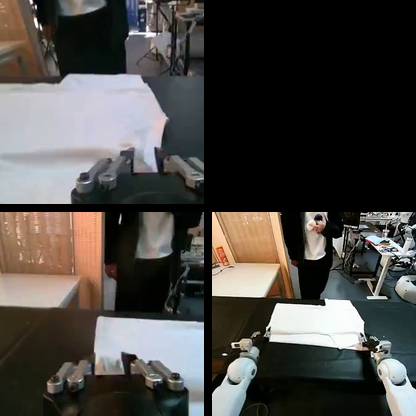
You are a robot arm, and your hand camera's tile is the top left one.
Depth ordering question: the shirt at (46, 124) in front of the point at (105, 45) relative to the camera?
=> Yes.
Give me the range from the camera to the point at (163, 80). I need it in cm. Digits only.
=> 46.6
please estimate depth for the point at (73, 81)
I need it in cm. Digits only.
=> 52.4
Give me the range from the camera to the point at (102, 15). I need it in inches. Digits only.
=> 36.3
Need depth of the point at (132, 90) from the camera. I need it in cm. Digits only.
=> 42.9
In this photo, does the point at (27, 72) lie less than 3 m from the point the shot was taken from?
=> Yes.
